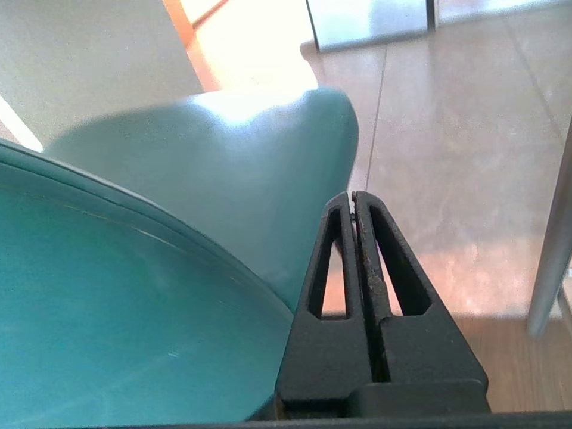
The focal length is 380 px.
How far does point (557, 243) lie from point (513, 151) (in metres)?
0.70

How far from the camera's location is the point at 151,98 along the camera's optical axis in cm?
106.6

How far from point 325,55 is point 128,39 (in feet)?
4.58

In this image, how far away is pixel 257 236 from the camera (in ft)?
0.89

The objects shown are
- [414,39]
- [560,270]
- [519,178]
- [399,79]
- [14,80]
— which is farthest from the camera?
[414,39]

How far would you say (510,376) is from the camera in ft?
2.26

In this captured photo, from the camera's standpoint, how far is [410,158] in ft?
4.14

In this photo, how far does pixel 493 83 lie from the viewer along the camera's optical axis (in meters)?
1.45

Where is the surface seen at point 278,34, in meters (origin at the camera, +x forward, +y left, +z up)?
(2.690, 0.049, 1.256)

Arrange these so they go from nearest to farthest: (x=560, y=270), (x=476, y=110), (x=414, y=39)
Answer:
(x=560, y=270)
(x=476, y=110)
(x=414, y=39)

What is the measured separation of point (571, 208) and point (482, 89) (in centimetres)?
113.5

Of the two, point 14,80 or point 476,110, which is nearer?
point 14,80

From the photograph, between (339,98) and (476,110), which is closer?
(339,98)

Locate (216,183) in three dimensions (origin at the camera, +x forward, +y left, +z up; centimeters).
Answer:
(33.9, 5.9, 2.6)

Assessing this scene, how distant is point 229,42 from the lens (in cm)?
282.4

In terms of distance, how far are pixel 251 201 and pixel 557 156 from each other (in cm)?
114.0

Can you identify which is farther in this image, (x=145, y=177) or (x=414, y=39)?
(x=414, y=39)

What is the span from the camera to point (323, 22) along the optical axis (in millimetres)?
2109

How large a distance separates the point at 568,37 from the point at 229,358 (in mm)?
2039

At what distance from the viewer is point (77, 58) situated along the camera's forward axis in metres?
0.86

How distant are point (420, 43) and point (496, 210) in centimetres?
128.6

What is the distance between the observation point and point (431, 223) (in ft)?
3.37

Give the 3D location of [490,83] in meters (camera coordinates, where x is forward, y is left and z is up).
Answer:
(1.460, -0.817, 0.523)
